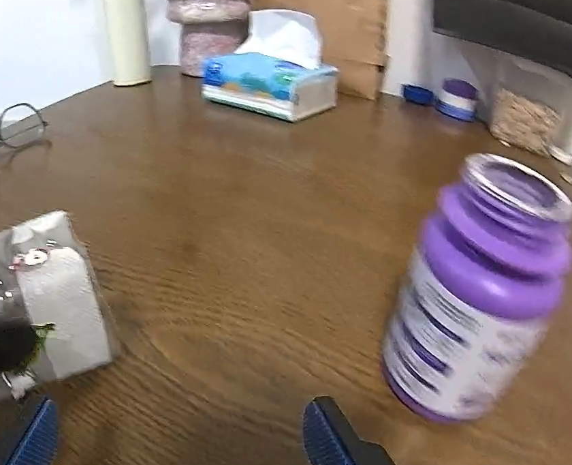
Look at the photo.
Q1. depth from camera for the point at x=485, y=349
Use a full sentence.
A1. Seen from the camera, the point at x=485, y=349 lies at a depth of 13.5 cm.

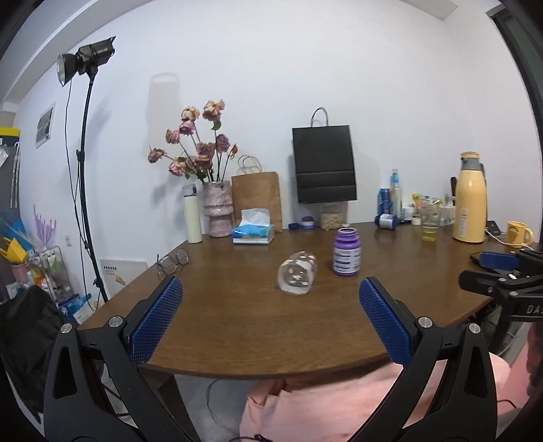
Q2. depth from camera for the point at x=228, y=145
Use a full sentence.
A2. Seen from the camera, the point at x=228, y=145 lies at a depth of 76.1 cm.

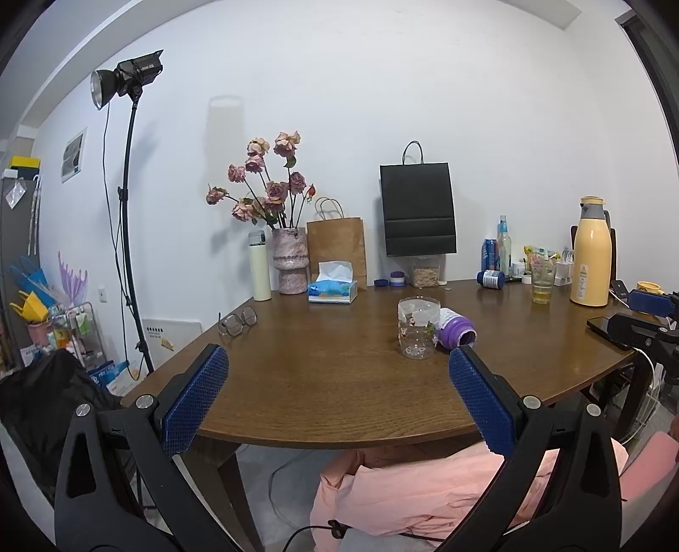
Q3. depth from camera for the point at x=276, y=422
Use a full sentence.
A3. Seen from the camera, the point at x=276, y=422 lies at a depth of 27.2 cm.

